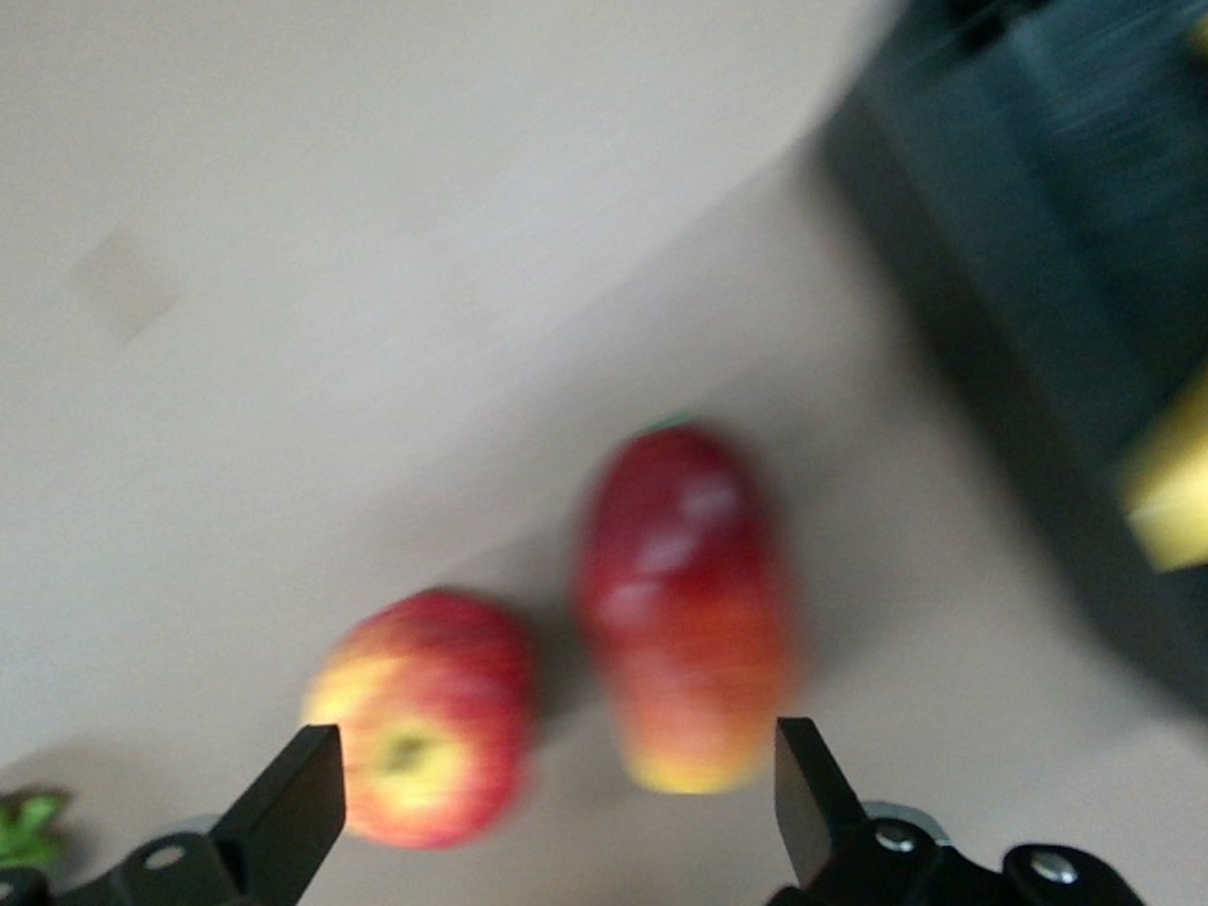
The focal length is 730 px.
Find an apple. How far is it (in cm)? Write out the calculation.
Location: (425, 687)
Endpoints: (419, 593), (419, 846)
Span in pixels = 846 − 593 = 253 px
Real span ≈ 8.1 cm
Distance from the camera = focal length × real span ÷ span in pixels = 730 × 8.1 ÷ 253 = 23.4 cm
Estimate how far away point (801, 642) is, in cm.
27.3
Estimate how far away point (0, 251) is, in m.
0.24
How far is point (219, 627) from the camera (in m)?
0.26
